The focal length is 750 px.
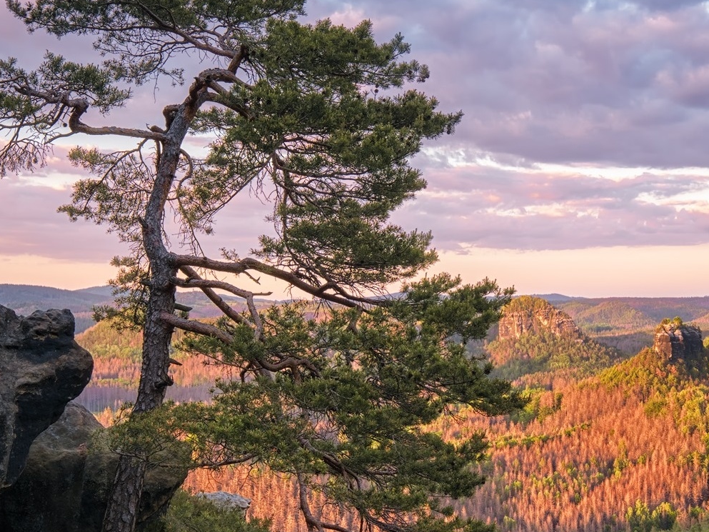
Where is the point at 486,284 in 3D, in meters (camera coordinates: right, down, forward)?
(2.91, 0.41, 16.08)

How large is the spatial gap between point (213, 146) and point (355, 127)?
10.8 ft

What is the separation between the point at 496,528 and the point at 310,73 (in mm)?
11236

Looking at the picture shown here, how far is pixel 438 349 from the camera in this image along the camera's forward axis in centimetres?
1461

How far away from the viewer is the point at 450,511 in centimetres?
1486

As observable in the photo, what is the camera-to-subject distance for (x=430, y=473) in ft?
48.2

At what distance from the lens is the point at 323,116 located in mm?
16201

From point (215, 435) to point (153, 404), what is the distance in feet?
13.3

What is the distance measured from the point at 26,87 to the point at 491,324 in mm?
12300

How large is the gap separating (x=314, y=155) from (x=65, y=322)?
708 centimetres

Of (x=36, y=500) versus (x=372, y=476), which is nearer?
(x=372, y=476)

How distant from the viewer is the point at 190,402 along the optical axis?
630 inches

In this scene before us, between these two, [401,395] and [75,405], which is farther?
[75,405]

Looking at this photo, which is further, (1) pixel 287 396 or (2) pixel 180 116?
(2) pixel 180 116

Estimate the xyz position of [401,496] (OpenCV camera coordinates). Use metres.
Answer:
(0.93, 4.47, 14.35)

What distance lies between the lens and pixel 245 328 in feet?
51.6

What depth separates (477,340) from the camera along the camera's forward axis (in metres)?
16.0

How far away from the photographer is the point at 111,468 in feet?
65.7

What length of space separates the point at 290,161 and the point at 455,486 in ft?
26.4

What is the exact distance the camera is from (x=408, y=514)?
15687mm

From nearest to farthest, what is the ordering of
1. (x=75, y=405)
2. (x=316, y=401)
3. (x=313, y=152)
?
(x=316, y=401), (x=313, y=152), (x=75, y=405)

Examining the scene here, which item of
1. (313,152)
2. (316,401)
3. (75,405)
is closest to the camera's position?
(316,401)

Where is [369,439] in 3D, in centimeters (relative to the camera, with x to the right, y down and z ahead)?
(33, 344, 1476)
